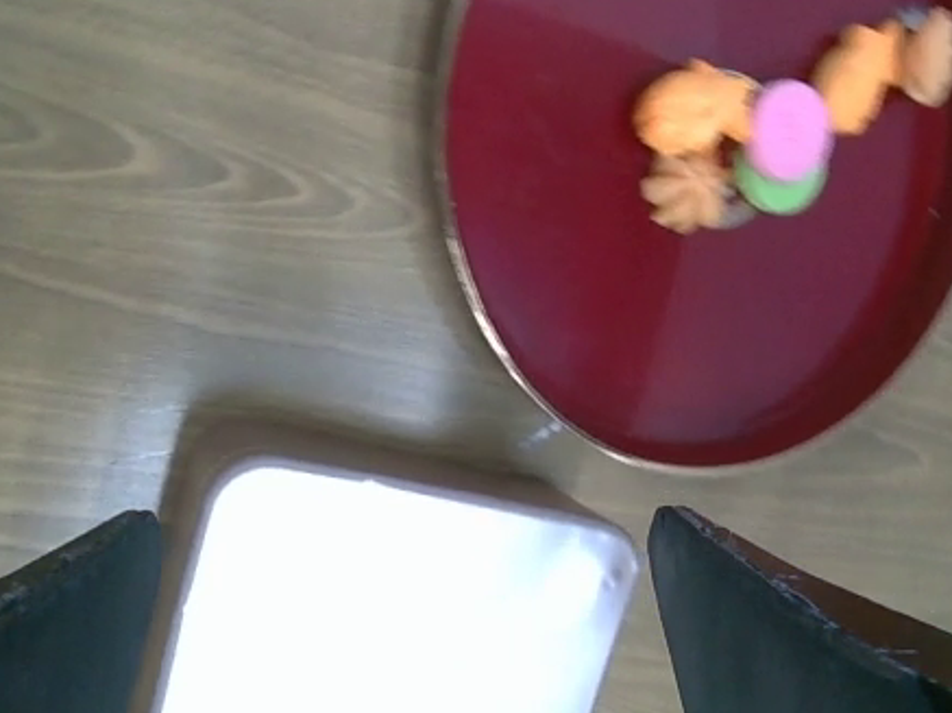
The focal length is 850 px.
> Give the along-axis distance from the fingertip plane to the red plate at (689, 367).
0.199 meters.
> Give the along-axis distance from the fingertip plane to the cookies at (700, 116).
0.248 meters.
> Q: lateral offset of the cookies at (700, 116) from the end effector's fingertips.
0.126 meters to the right.
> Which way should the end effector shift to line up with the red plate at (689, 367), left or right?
Right.
